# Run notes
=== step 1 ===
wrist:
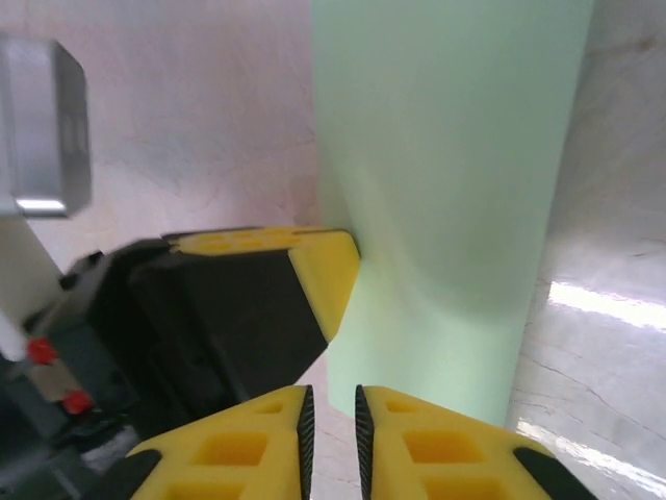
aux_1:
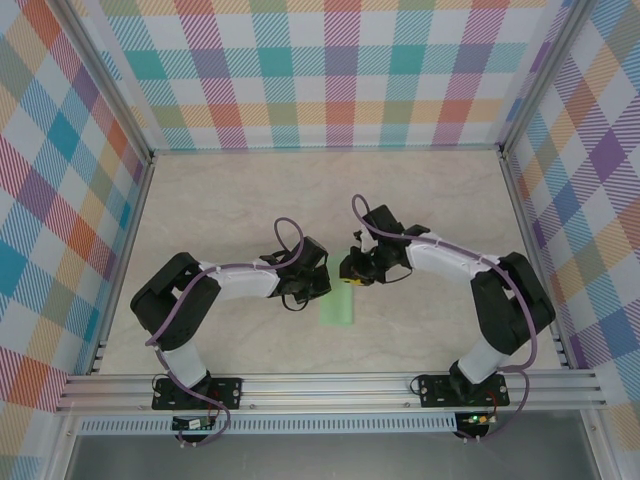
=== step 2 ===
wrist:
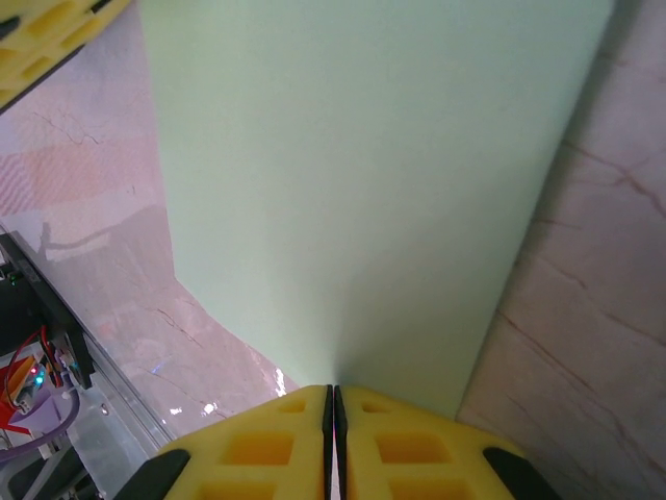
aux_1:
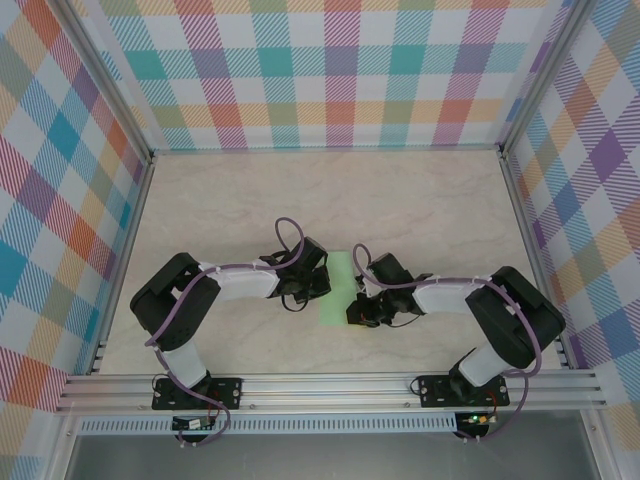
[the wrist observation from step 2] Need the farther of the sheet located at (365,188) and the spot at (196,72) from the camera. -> The spot at (196,72).
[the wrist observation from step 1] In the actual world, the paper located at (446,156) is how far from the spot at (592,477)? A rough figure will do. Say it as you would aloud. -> Five inches.
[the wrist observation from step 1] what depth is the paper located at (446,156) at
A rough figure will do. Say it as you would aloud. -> Five inches.
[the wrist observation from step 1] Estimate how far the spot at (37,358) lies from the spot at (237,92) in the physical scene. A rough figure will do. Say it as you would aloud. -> Five inches.
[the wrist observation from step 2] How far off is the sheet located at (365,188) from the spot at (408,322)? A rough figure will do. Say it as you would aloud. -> One inch.
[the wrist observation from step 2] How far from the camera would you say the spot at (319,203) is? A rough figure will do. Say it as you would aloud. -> Three inches.
